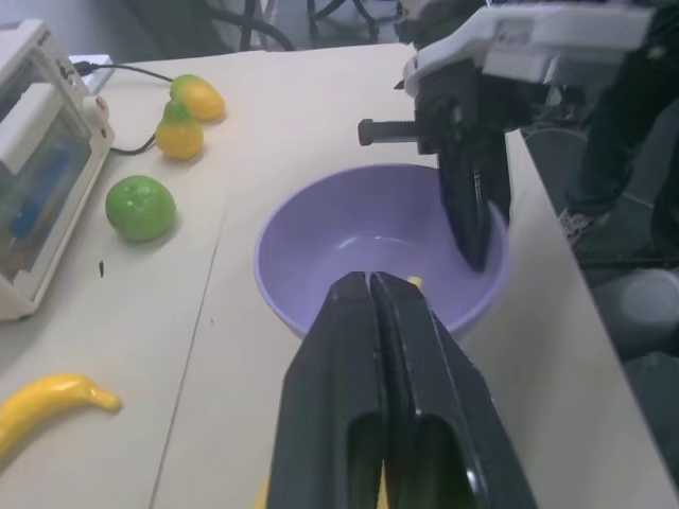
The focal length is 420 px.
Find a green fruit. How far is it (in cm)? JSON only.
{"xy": [140, 206], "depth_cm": 42.2}
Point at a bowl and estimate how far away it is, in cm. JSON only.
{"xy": [366, 217], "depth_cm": 26.3}
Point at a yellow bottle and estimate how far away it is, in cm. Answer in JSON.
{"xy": [50, 395], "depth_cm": 31.1}
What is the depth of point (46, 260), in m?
0.40
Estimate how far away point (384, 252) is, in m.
0.26
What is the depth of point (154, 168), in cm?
53.9
